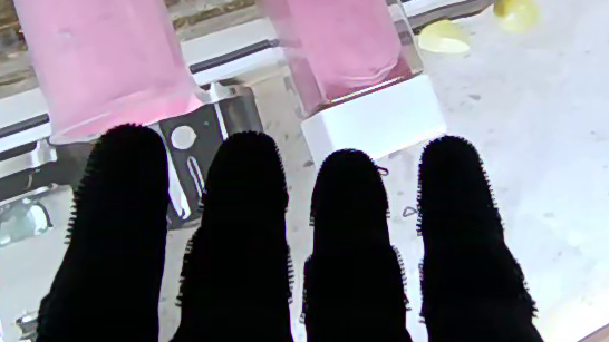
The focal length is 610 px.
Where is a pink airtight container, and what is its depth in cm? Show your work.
Pixel: (108, 66)
Opposite edges: (29, 47), (166, 9)
Size in the image = sqrt((166 - 29)^2 + (47 - 9)^2) = 142 px
Actual size: about 5.5 cm
Distance from the camera = focal length * actual size / size in the image = 610 * 5.5 / 142 = 23.6 cm
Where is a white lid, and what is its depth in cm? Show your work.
Pixel: (382, 121)
Opposite edges: (362, 95), (384, 156)
Size in the image = sqrt((384 - 362)^2 + (156 - 95)^2) = 65 px
Actual size: about 3.1 cm
Distance from the camera = focal length * actual size / size in the image = 610 * 3.1 / 65 = 29.1 cm
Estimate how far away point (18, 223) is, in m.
0.483
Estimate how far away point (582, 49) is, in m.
0.564
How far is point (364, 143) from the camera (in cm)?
28.9
